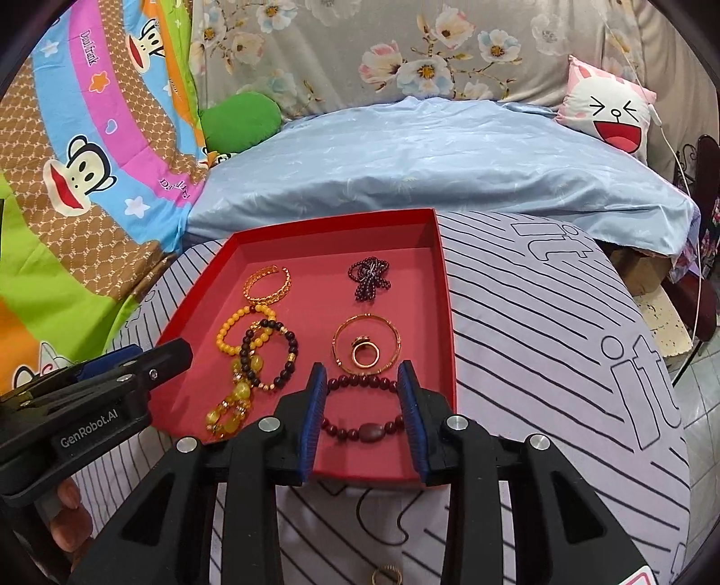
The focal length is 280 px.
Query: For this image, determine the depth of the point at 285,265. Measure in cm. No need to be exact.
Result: 32 cm
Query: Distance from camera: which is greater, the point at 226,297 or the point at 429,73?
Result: the point at 429,73
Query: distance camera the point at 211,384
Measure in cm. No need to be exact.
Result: 22 cm
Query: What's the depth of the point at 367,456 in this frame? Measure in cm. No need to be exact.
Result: 16 cm
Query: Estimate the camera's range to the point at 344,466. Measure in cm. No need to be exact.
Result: 15 cm
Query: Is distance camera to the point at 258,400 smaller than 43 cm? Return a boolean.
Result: true
